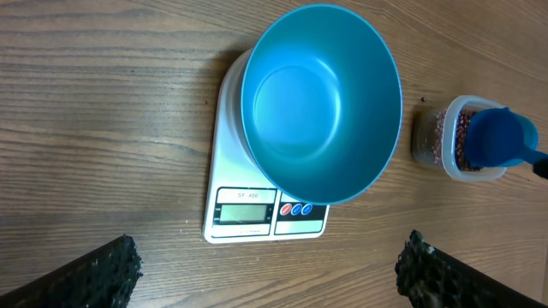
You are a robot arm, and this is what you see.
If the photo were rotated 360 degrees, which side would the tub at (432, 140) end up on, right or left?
right
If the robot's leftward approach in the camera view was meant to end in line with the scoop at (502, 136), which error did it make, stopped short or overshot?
overshot
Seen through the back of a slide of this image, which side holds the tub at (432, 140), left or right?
left
